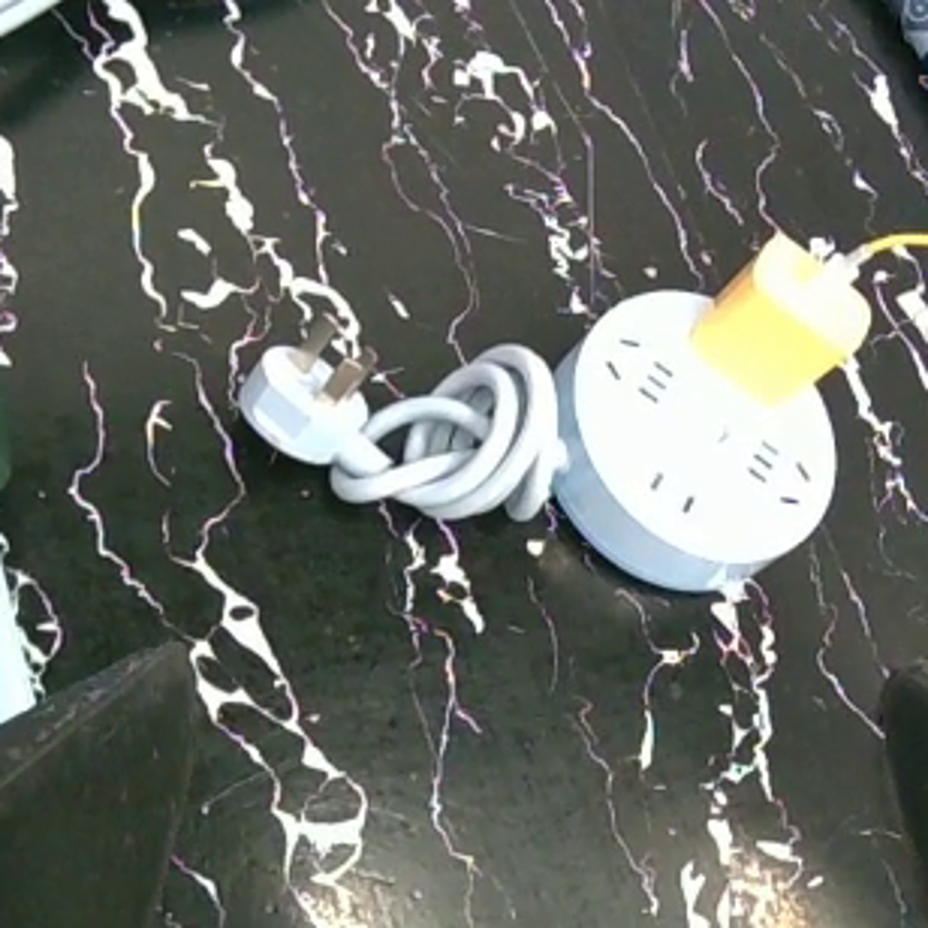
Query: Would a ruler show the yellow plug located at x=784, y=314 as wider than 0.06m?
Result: No
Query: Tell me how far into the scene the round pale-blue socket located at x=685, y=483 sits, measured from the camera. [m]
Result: Approximately 0.379m
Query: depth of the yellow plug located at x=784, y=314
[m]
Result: Approximately 0.368m
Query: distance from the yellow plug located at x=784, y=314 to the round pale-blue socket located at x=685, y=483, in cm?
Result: Approximately 6.1cm
